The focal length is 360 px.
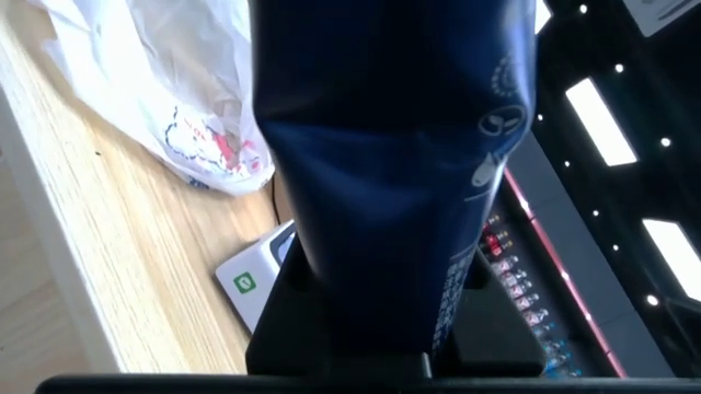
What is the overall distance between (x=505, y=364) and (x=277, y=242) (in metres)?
0.323

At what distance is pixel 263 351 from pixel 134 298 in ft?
0.770

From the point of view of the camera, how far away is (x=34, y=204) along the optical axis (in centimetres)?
22.7

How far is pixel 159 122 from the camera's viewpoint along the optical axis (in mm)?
346

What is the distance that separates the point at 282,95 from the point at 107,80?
339 millimetres

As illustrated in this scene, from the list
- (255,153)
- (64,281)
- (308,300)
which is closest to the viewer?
(308,300)

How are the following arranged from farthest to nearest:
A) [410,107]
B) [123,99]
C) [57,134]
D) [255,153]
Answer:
[255,153]
[123,99]
[57,134]
[410,107]

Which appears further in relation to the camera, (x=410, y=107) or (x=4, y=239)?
(x=4, y=239)

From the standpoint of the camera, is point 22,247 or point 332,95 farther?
point 22,247

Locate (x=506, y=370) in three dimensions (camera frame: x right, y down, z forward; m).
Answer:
(0.028, 0.031, 0.064)

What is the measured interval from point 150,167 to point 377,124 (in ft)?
1.160

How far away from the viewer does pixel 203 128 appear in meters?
0.494

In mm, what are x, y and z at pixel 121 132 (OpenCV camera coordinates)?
(-211, -60, 326)

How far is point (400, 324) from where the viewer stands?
63 millimetres

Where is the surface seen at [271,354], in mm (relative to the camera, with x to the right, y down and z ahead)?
(-15, 29, 66)

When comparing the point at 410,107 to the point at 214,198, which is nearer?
the point at 410,107

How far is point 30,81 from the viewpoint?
26.0 centimetres

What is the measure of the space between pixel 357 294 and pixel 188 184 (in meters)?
0.376

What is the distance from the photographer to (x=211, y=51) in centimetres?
52.9

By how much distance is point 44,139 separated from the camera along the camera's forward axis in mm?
247

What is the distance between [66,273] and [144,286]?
5.3cm

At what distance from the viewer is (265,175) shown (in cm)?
48.5

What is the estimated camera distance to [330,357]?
6.5 centimetres
